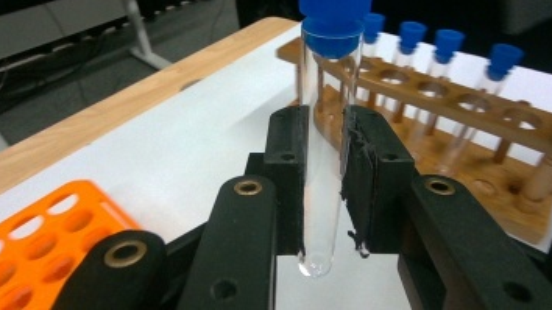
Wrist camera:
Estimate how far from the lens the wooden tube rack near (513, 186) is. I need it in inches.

~10 in

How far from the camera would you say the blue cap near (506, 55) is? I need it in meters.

~0.21 m

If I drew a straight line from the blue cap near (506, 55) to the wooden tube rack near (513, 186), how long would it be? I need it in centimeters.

~11 cm

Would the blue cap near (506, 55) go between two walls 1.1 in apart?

yes

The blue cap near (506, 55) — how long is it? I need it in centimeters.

~2 cm

